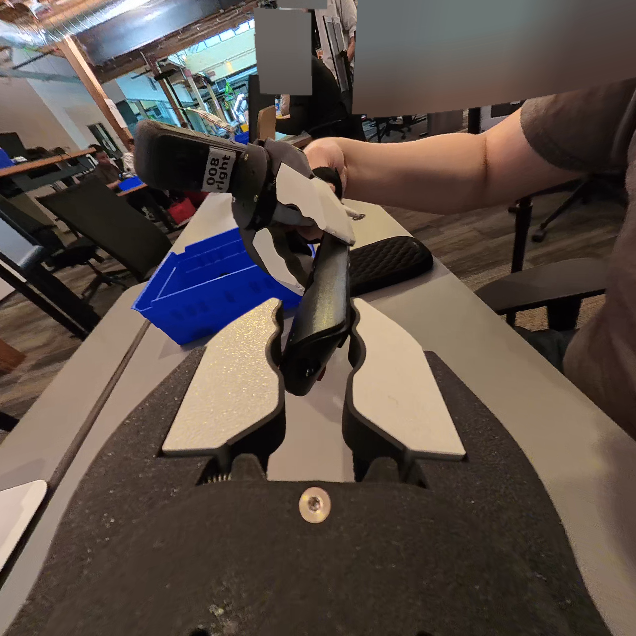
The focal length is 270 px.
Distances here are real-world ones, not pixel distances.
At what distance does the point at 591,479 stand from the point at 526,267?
1.537 metres

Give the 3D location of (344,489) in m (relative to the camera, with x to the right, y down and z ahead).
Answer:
(0.005, 0.033, 0.052)

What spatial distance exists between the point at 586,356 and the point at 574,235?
167.5cm

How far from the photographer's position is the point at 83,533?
0.157ft

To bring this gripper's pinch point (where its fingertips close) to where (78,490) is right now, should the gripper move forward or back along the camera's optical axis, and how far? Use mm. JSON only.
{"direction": "back", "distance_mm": 90}

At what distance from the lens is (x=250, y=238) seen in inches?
9.96

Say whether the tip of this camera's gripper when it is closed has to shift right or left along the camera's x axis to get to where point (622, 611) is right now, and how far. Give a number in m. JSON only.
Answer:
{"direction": "right", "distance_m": 0.172}

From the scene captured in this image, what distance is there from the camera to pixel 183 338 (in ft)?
1.537

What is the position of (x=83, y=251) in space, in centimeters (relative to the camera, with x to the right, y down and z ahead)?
(-217.3, -61.9, 247.5)

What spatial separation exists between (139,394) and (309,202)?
0.402 m

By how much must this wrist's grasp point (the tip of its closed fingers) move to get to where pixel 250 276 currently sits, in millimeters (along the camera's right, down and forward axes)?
(-101, -55, 258)

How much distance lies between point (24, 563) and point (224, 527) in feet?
1.367

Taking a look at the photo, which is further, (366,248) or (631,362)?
(366,248)

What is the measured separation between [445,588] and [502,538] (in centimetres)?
1.7

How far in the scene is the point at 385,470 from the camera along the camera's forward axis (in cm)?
5.8

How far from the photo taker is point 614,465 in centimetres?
19.6

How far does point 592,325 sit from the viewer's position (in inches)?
11.86

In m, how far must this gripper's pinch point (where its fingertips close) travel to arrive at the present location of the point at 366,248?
0.395

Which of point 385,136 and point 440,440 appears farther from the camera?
point 385,136

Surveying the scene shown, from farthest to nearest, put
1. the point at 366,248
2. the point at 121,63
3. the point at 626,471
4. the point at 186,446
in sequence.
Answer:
the point at 121,63
the point at 366,248
the point at 626,471
the point at 186,446

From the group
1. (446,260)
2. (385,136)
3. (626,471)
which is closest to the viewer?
(626,471)

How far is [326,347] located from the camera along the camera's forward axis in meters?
0.109

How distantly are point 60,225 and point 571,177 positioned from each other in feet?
22.927

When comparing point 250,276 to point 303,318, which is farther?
point 250,276

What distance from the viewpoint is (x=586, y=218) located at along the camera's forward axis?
1.530 meters

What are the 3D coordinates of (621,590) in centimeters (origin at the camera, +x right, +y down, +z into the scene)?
(17.7, 15.9, 15.5)

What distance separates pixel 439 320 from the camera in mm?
349
